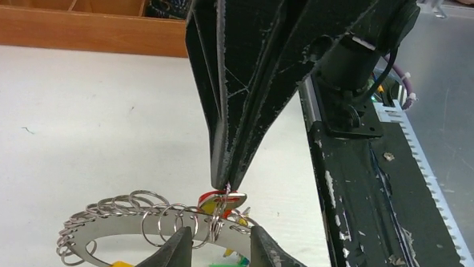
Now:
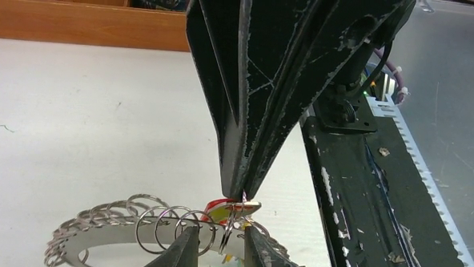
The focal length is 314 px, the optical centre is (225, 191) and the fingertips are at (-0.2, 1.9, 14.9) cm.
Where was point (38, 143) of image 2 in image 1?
[56, 144]
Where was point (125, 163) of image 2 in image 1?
[135, 163]
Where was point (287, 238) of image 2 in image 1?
[287, 238]
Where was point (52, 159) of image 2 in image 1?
[68, 159]
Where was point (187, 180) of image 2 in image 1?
[195, 181]
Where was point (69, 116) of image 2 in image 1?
[85, 119]
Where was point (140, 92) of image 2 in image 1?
[152, 97]
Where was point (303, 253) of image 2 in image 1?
[303, 254]
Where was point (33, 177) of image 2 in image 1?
[50, 176]
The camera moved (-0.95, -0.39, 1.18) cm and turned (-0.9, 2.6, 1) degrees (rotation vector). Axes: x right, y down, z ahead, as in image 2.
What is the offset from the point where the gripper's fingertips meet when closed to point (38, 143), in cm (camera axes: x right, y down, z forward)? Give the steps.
Same point in image 1: (56, 144)
Lens distortion: small
With the camera's turn undone = (56, 144) rotated by (0.9, -2.6, -1) degrees = (36, 141)
Shift in x = 36 - 38 = -2 px, too small to triangulate
Depth ≈ 29.7 cm
Right of the camera ≈ -17.9 cm
Down from the camera ≈ -4.7 cm
From the fingertips = (right, down, depth) - fingertips = (-17.9, -4.7, 29.7) - (-0.2, 1.9, 14.9) = (-17.7, -6.6, 14.8) cm
Between the fingers? no
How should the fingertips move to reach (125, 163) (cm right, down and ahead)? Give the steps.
Same point in image 1: (135, 163)
Lens distortion: small
With the camera's turn undone = (135, 163) rotated by (0.9, -2.6, -1) degrees = (119, 159)
Shift in x = 119 - 125 = -6 px, too small to triangulate
Depth ≈ 29.8 cm
Right of the camera = (x - centre x) · depth / focal length = (125 - 225) · 29.8 / 314 = -9.5 cm
Down from the camera = (y - centre y) · depth / focal length = (163 - 191) · 29.8 / 314 = -2.7 cm
From the fingertips = (right, down, depth) - fingertips = (-9.5, -2.7, 29.8) - (-0.2, 1.9, 14.9) = (-9.3, -4.6, 14.9) cm
Between the fingers? no
